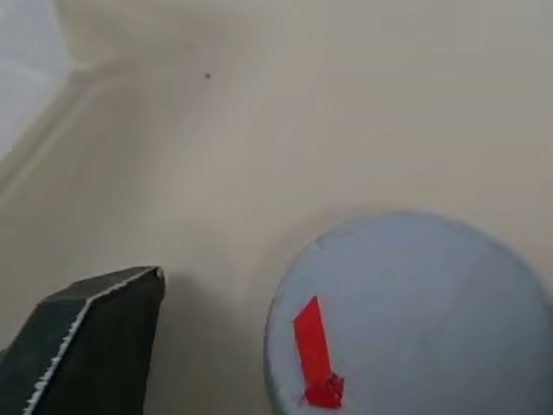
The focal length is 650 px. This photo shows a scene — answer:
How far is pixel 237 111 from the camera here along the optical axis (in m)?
0.138

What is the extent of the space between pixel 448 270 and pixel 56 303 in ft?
0.200

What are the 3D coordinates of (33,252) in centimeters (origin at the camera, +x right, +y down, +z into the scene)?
(-4.4, 0.8, 12.1)

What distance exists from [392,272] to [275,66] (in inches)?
2.41

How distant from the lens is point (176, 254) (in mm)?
119

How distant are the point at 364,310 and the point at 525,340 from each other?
2.6 centimetres

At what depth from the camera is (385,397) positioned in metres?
0.095

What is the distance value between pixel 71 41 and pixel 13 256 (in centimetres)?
5.2

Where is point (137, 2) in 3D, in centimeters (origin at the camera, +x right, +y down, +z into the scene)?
(-3.2, -4.7, 15.4)

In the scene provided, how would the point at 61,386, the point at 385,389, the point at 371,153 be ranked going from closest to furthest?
the point at 61,386 → the point at 385,389 → the point at 371,153

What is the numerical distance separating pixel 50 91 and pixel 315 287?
2.92 inches

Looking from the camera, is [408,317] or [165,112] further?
[165,112]

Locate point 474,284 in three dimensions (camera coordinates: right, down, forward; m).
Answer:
(0.032, 0.012, 0.104)

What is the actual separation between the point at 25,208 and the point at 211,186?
0.035 m

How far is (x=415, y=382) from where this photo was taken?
0.096 m

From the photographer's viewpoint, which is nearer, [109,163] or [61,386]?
[61,386]

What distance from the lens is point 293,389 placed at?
0.098 m

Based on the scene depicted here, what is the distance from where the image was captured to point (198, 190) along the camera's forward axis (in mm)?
127

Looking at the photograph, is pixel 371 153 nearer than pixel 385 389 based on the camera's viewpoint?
No

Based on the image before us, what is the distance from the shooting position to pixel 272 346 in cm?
10.3

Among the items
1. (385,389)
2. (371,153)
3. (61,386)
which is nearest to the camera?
(61,386)

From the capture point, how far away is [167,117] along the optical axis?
138 millimetres

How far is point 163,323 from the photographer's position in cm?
11.2
